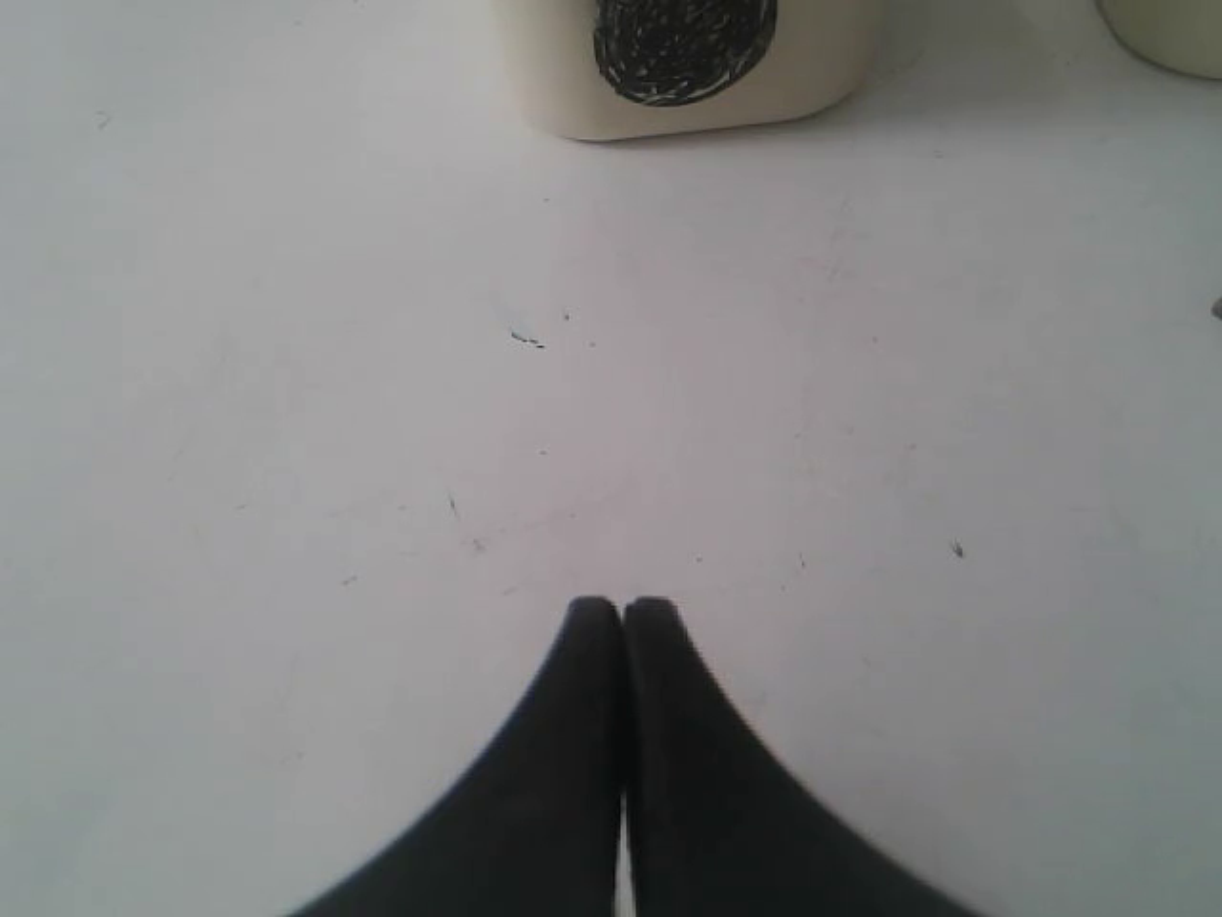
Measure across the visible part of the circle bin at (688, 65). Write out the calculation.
Real span ≈ 13.5 cm
Edges: (510, 69), (865, 69)
Apparent span = 865 - 510 = 355 px
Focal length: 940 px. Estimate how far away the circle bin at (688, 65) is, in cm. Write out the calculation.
Distance = focal length * real span / apparent span = 940 * 13.5 / 355 = 35.7 cm
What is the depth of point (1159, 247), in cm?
31.4
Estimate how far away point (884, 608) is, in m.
0.23
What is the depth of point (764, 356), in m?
0.29
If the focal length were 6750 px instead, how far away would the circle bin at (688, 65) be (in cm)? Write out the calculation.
Distance = focal length * real span / apparent span = 6750 * 13.5 / 355 = 256.7 cm
